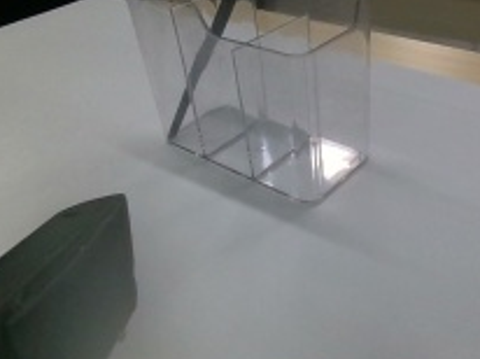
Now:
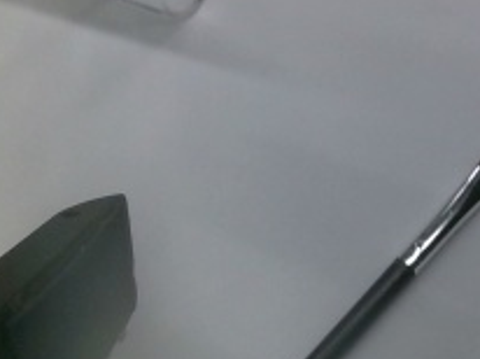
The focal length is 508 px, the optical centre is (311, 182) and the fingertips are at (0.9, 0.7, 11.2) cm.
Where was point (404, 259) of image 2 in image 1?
out of view
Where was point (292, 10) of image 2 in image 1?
[396, 212]
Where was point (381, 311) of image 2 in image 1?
out of view
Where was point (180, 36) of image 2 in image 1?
[307, 217]
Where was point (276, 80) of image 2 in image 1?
[379, 257]
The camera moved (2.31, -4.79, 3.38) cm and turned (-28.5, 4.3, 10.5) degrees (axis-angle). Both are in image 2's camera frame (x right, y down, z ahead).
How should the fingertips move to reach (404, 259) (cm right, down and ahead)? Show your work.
Same point in image 1: out of view, so can't triangulate
Depth ≈ 15.7 cm
Right of the camera = (x − centre x) × depth ÷ focal length = (404 − 311) × 15.7 ÷ 508 = 2.9 cm
Down from the camera = (y − centre y) × depth ÷ focal length = (259 − 182) × 15.7 ÷ 508 = 2.4 cm
From the fingertips = (right, down, depth) − fingertips = (2.9, 2.4, 15.7) − (0.9, 0.7, 11.2) = (2.0, 1.7, 4.5) cm
Would the fingertips close on that exact spot? no
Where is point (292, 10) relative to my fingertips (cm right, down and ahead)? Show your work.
Same point in image 1: (396, 212)
Lens distortion: small
Corrected for the turn = (396, 212) rotated by (28.5, -4.3, -10.5) degrees = (343, -69)
Parallax in y = -69 − 10 = -79 px
Pixels from centre = -69 − 182 = -251 px
Depth = (focal length × move down − pixels from centre × move ahead) ÷ parallax = (508 × (-4.79) − (-251) × 3.38) ÷ (-79) = (-2433.32 − (-848.38)) ÷ (-79) = -1584.94 ÷ (-79) = 20.1 cm
Right of the camera = (x − centre x) × depth ÷ focal length = (292 − 311) × 20.1 ÷ 508 = -0.8 cm
Down from the camera = (y − centre y) × depth ÷ focal length = (10 − 182) × 20.1 ÷ 508 = -6.8 cm
From the fingertips = (right, down, depth) − fingertips = (-0.8, -6.8, 20.1) − (0.9, 0.7, 11.2) = (-1.7, -7.5, 8.9) cm
Would the fingertips close on that exact spot? no
